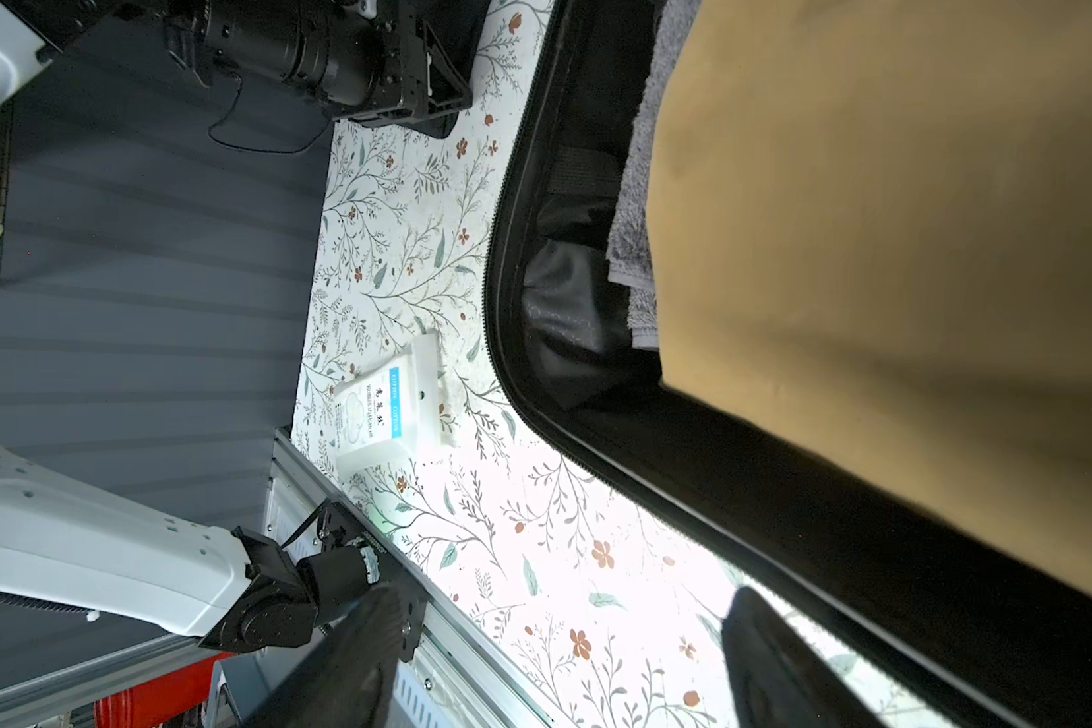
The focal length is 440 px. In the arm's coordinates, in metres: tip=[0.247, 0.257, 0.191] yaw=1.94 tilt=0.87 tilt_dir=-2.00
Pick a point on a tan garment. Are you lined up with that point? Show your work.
Tan garment: at (911, 212)
Spot straight below the gripper: (692, 538)
Offset right in the picture: about 0.065 m
Offset up in the picture: about 0.087 m
Picture right, in the arm's axes = (cos(yaw), sin(yaw)) = (cos(1.94), sin(1.94)) = (-0.361, 0.933)
Picture up, in the arm's axes = (-sin(yaw), cos(yaw)) = (-0.933, -0.361)
Move = offset right * picture right + offset up * picture up = 0.065 * (-0.361, 0.933) + 0.087 * (-0.933, -0.361) = (-0.105, 0.029) m
New position = tip + move = (0.247, 0.257) + (-0.105, 0.029) = (0.142, 0.286) m
Distance to move = sqrt((-0.105)^2 + 0.029^2) = 0.109 m
Lined up (within 0.02 m)? 0.109 >= 0.02, so no
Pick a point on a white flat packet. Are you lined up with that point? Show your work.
White flat packet: at (392, 401)
Spot straight below the gripper: (692, 538)
Offset right in the picture: about -0.321 m
Offset up in the picture: about 0.049 m
Picture right, in the arm's axes = (cos(yaw), sin(yaw)) = (cos(1.94), sin(1.94)) = (-0.361, 0.933)
Picture up, in the arm's axes = (-sin(yaw), cos(yaw)) = (-0.933, -0.361)
Move = offset right * picture right + offset up * picture up = -0.321 * (-0.361, 0.933) + 0.049 * (-0.933, -0.361) = (0.070, -0.317) m
New position = tip + move = (0.247, 0.257) + (0.070, -0.317) = (0.317, -0.060) m
Distance to move = sqrt(0.070^2 + (-0.317)^2) = 0.325 m
Lined up (within 0.02 m)? 0.325 >= 0.02, so no
